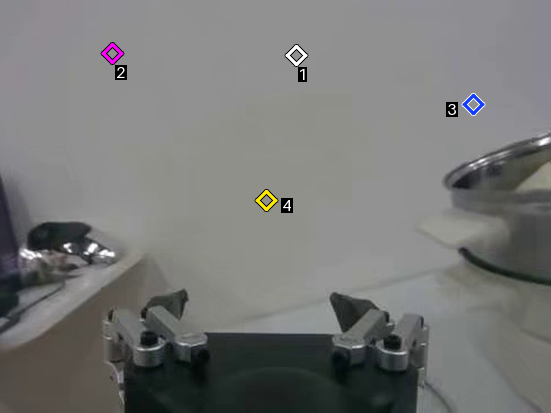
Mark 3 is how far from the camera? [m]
0.654 meters
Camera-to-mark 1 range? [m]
0.654 meters
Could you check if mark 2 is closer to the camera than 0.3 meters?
No
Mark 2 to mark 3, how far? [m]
0.650 meters
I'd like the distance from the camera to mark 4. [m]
0.702 meters
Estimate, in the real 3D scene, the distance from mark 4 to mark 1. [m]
0.264 meters
